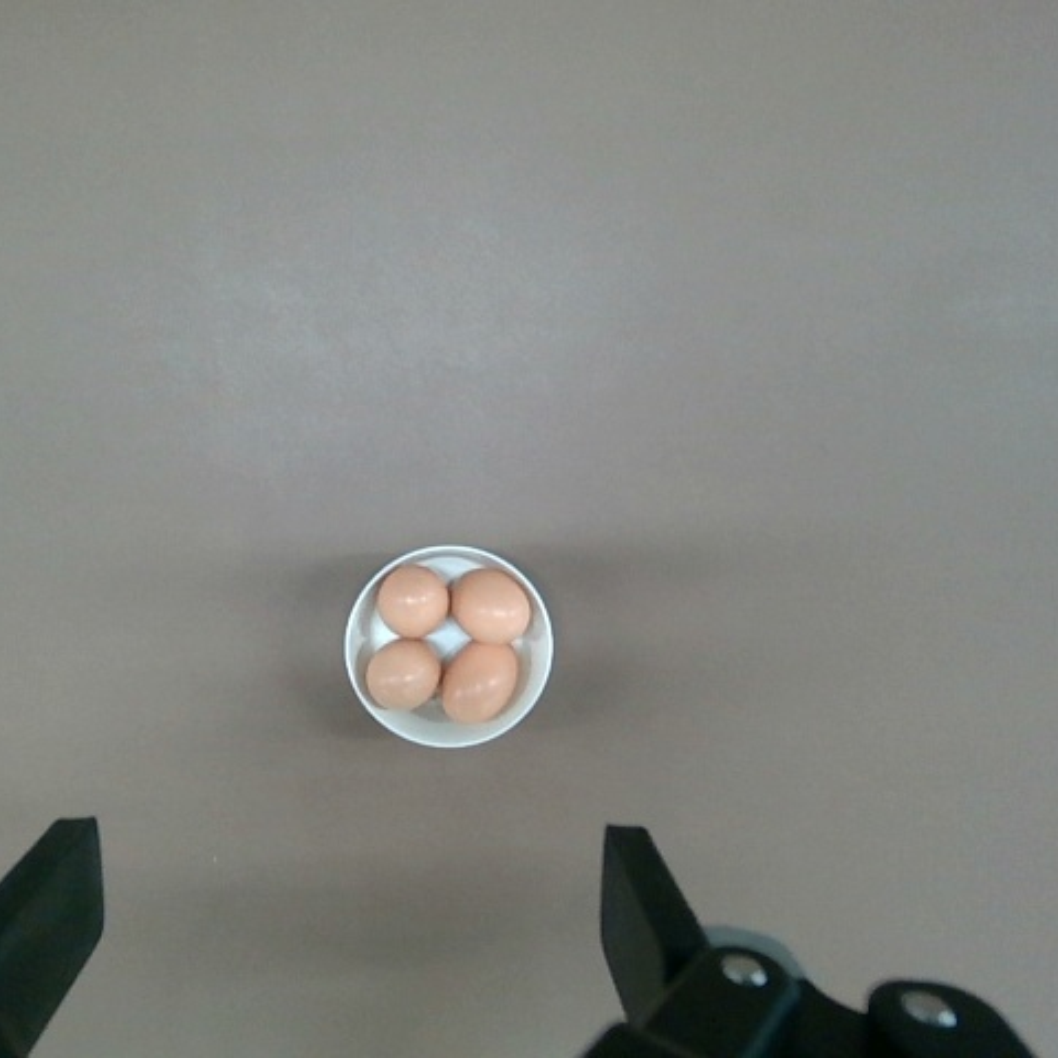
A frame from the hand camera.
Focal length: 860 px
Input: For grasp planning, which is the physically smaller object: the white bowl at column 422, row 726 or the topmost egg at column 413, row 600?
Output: the topmost egg
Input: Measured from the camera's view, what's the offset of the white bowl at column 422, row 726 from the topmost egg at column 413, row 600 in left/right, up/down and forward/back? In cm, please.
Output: right by 0.5 cm, down by 7.7 cm, forward by 2.7 cm
